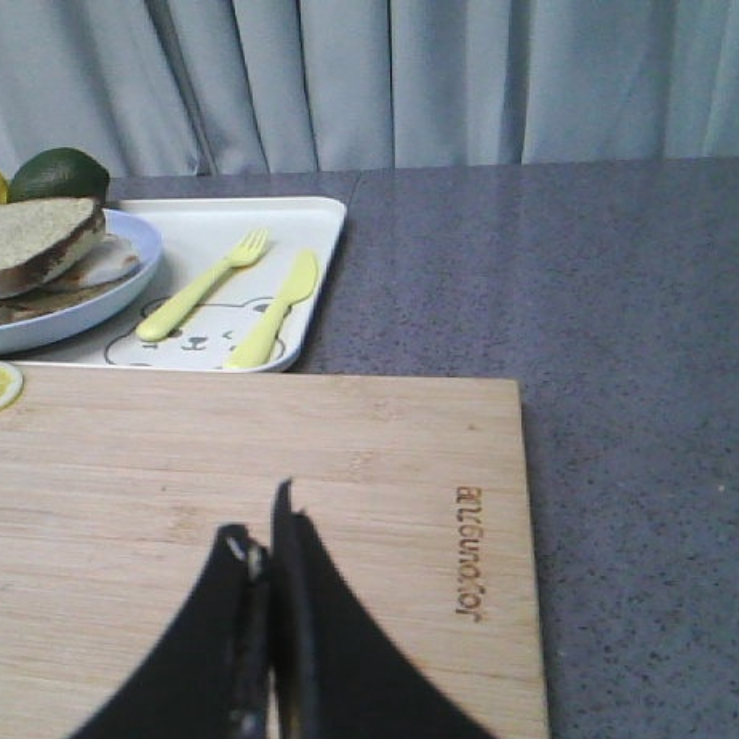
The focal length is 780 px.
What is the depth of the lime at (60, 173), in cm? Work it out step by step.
Actual size ≈ 7.4 cm
Opposite edges: (17, 173), (109, 175)
Apparent size = √((109 − 17)² + (175 − 173)²) = 92 px
Depth = focal length × actual size / apparent size = 780 × 7.4 / 92 = 62.7 cm
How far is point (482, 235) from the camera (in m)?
0.58
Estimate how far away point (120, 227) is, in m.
0.60
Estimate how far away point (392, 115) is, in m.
0.71
